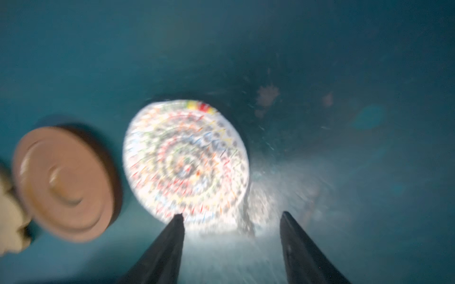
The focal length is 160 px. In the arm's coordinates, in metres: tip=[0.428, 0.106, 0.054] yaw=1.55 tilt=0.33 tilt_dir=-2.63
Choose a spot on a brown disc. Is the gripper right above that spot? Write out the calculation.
Brown disc: pixel (67, 190)
Spot straight below the gripper: (234, 190)
Offset right in the picture ≈ -0.166 m
Offset up in the picture ≈ -0.015 m
Picture right, in the arm's axes = (cos(yaw), sin(yaw)) = (cos(1.55), sin(1.55)) = (0.021, 1.000)
Picture up, in the arm's axes = (-sin(yaw), cos(yaw)) = (-1.000, 0.021)
Move = offset right * picture right + offset up * picture up = -0.166 * (0.021, 1.000) + (-0.015) * (-1.000, 0.021) = (0.012, -0.166) m
Goal = tip + move = (0.428, 0.106) + (0.012, -0.166) = (0.440, -0.060) m
Distance to move = sqrt(0.012^2 + (-0.166)^2) = 0.166 m
Lined up (within 0.02 m)? 0.166 >= 0.02, so no
